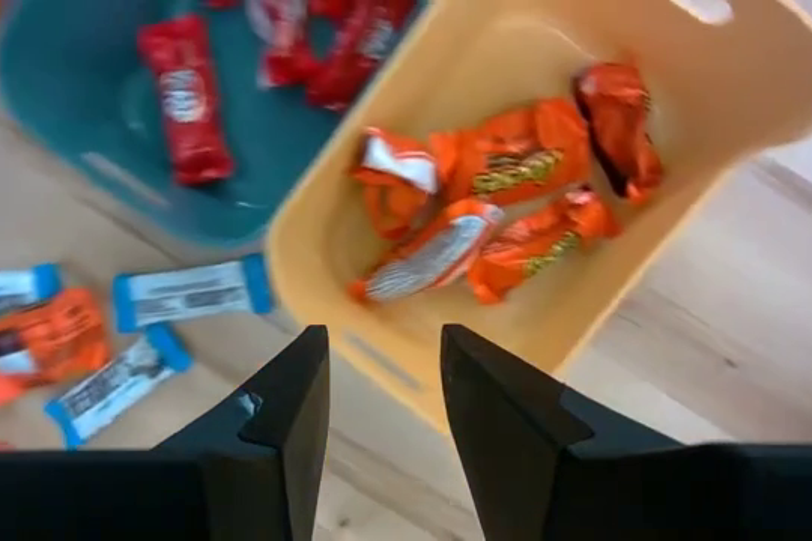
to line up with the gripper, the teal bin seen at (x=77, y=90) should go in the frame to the right.
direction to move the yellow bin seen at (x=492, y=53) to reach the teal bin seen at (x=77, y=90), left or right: left
